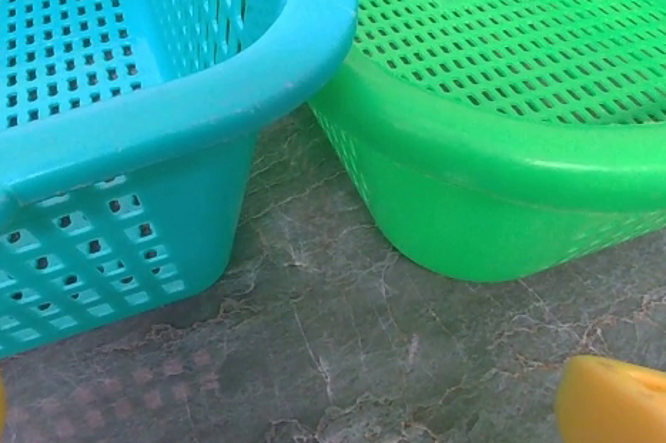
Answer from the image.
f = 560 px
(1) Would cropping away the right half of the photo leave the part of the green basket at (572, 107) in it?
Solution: No
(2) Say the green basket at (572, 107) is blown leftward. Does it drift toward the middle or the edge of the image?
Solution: The middle
